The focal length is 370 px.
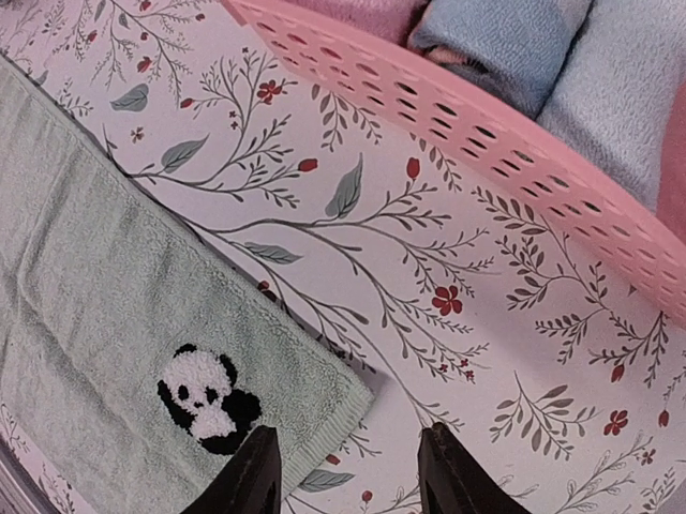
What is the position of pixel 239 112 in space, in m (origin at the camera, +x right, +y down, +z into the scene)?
(-0.056, -0.075, 0.178)

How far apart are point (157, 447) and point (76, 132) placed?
21.8 cm

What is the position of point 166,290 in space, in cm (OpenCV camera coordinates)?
(-9.8, 2.0, 18.4)

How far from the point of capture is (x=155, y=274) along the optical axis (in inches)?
7.29

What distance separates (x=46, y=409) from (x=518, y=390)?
33.3cm

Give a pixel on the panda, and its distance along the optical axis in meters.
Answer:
(209, 399), 0.182 meters

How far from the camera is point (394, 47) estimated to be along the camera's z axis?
0.274ft

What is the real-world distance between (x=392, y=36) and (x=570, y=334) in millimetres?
158

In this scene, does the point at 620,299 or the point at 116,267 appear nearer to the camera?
the point at 620,299

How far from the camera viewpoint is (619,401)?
15.0 centimetres

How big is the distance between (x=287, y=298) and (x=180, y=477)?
0.143 meters

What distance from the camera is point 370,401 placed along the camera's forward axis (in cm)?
16.9

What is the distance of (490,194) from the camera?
160 mm

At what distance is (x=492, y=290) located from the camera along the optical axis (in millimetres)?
161

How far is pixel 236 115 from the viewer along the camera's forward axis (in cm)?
17.8

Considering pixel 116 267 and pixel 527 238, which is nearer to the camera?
pixel 527 238

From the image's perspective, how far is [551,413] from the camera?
0.511 ft

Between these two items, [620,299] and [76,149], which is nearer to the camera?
[620,299]
